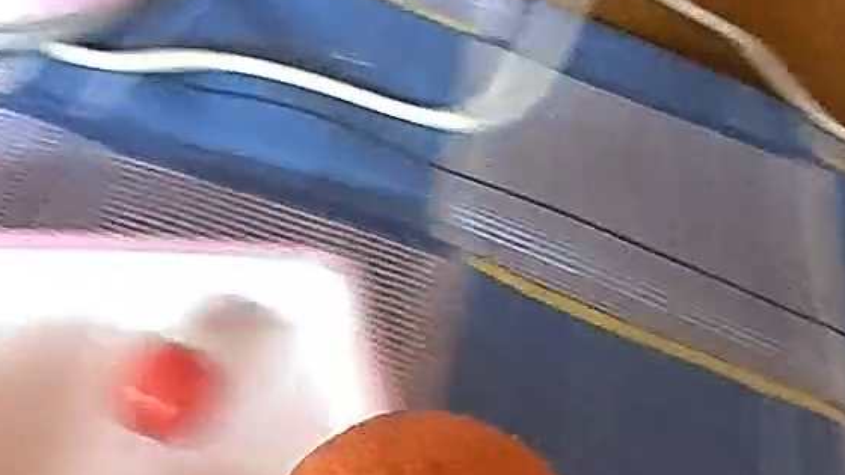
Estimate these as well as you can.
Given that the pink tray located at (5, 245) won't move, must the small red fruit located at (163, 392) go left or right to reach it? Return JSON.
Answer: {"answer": "left"}
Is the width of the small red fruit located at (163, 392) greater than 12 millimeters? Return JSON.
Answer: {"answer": true}
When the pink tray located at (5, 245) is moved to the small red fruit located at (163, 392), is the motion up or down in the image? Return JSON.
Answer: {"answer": "down"}
